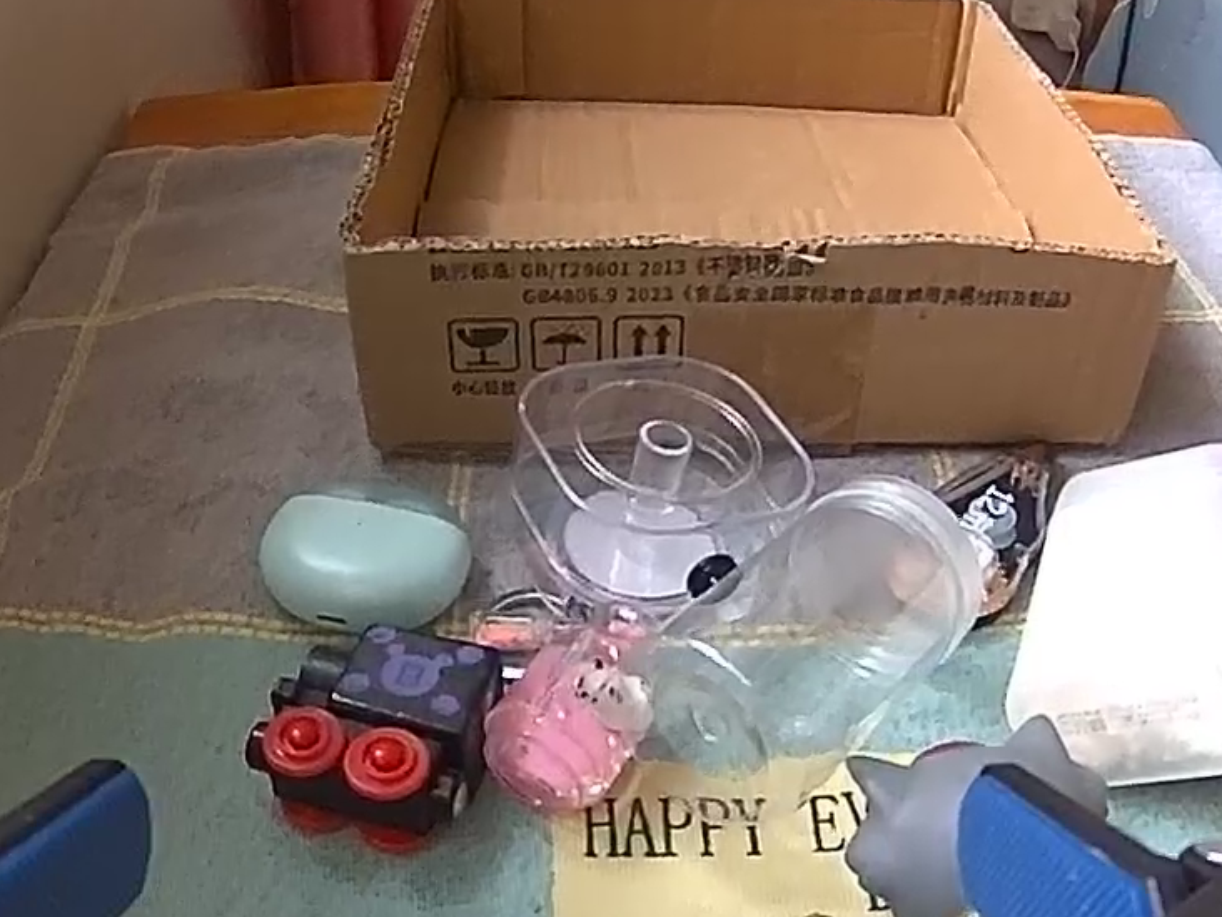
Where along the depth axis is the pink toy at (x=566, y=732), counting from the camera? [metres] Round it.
0.29 m.

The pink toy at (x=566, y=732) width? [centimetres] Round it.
3 cm.

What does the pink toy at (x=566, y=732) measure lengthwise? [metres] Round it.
0.05 m.

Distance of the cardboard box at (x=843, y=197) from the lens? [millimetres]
500 mm.

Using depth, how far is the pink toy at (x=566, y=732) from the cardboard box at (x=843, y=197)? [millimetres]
296 mm.

